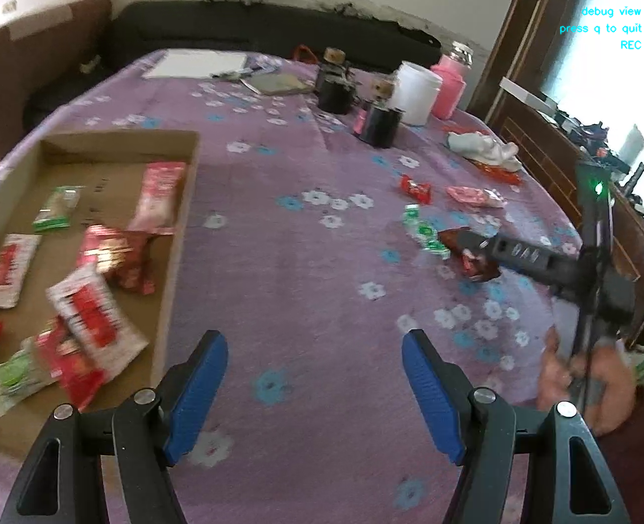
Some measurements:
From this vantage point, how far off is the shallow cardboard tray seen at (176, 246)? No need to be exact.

The shallow cardboard tray seen at (176, 246) lies at roughly 179 millimetres from the camera.

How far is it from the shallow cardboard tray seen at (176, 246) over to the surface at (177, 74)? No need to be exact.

The shallow cardboard tray seen at (176, 246) and the surface at (177, 74) sit about 472 millimetres from each other.

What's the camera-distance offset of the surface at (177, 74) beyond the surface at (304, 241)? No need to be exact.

Seen from the camera, the surface at (177, 74) lies further off than the surface at (304, 241) by about 194 millimetres.

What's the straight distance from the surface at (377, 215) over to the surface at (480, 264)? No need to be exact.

The distance from the surface at (377, 215) to the surface at (480, 264) is 114 millimetres.

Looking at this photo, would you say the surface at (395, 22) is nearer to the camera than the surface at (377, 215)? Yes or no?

No

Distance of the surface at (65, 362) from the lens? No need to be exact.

By my estimate, the surface at (65, 362) is 122 millimetres from the camera.

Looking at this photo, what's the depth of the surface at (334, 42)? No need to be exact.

The picture puts the surface at (334, 42) at a depth of 1228 millimetres.

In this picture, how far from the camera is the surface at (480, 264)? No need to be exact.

In this image, the depth of the surface at (480, 264) is roughly 264 millimetres.

